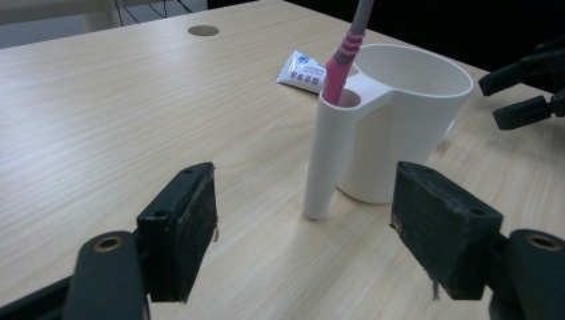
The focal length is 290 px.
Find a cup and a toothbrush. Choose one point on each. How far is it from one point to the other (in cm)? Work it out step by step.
Cup: pixel (383, 128), depth ≈ 17.5 cm
Toothbrush: pixel (337, 66), depth ≈ 13.6 cm
Gap across the image ≈ 4.3 cm
Depth gap = 17.5 - 13.6 = 3.9 cm
Straight-line distance = sqrt(gap across the image^2 + depth gap^2) = sqrt(4.3^2 + 3.9^2) = 5.8 cm
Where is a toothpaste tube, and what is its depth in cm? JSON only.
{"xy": [303, 72], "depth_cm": 33.8}
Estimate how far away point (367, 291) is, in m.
0.175
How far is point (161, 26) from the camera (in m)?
0.464
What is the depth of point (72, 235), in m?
0.183
